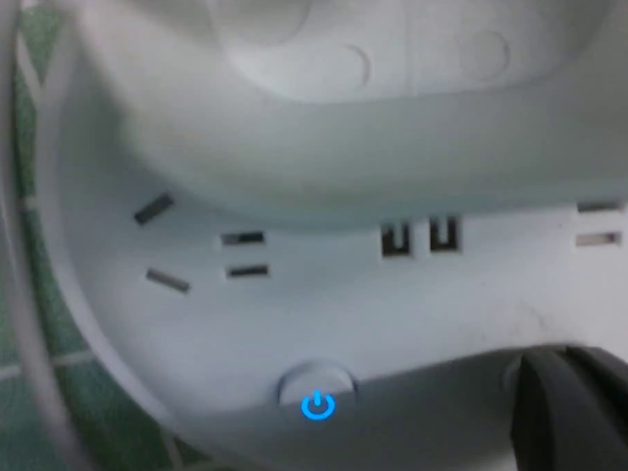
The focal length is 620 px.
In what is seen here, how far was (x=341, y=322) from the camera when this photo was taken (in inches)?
4.60

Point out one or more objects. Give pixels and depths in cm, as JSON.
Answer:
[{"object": "blue-lit power button", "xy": [319, 404], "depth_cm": 12.1}]

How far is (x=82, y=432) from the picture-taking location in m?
0.161

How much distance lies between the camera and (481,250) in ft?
0.370

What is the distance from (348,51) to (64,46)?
45 mm

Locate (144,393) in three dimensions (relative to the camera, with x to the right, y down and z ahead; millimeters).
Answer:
(-34, 32, 125)

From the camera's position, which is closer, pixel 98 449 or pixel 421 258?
pixel 421 258

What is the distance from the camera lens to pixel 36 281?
0.143 meters

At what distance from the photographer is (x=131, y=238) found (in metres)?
0.109

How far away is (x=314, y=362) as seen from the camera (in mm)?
119

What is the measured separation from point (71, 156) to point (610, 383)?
96mm

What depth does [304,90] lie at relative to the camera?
0.103 m

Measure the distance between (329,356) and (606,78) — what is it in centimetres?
6.8

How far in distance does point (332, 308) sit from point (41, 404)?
77 mm

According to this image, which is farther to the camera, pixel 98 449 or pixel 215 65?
pixel 98 449

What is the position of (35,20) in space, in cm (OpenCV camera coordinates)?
(-5.5, -4.3, 12.6)

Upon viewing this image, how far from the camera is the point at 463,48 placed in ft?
0.336
